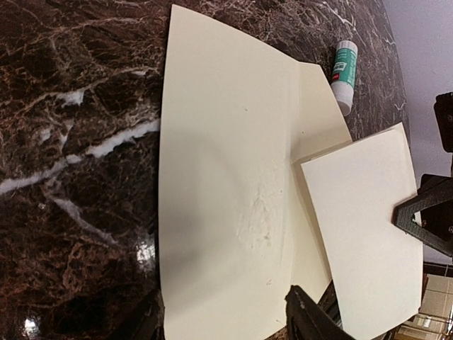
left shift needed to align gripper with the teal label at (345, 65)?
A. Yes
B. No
B. No
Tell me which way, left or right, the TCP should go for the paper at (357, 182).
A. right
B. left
A. right
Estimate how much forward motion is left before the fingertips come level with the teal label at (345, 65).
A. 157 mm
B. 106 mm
A. 157 mm
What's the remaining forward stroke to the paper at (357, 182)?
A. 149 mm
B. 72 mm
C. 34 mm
B. 72 mm
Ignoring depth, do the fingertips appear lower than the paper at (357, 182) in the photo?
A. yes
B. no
A. yes
